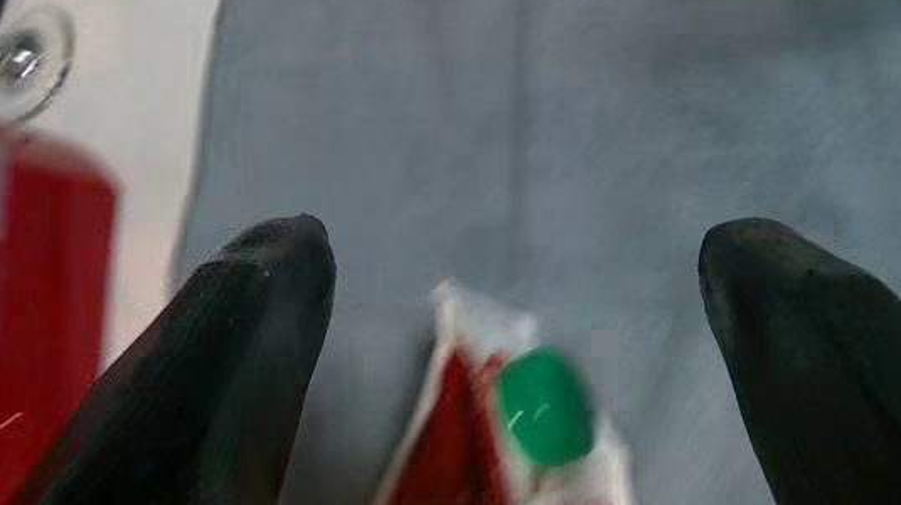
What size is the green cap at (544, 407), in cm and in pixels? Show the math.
Real size ≈ 3.0 cm
Endpoints: (519, 356), (572, 462)
Apparent size = sqrt((572 - 519)^2 + (462 - 356)^2) = 119 px
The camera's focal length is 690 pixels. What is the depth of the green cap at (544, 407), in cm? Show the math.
Distance from the camera = focal length * real size / apparent size = 690 * 3.0 / 119 = 17.4 cm
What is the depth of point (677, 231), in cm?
20.9
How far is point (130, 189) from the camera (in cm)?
32.3
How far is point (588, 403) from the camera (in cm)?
19.1
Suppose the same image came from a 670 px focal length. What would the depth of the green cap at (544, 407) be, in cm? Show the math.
Distance from the camera = focal length * real size / apparent size = 670 * 3.0 / 119 = 16.9 cm
